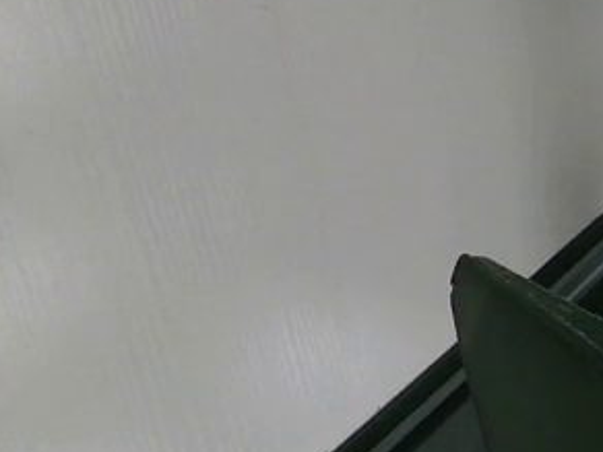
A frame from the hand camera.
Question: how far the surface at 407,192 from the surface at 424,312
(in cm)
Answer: about 7.1 cm

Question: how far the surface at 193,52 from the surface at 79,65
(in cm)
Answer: about 5.3 cm

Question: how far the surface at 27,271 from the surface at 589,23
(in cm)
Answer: about 43.6 cm

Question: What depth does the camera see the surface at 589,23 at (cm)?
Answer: about 56.1 cm

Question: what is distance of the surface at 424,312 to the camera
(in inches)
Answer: about 18.1 in

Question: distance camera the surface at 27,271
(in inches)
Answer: about 10.9 in

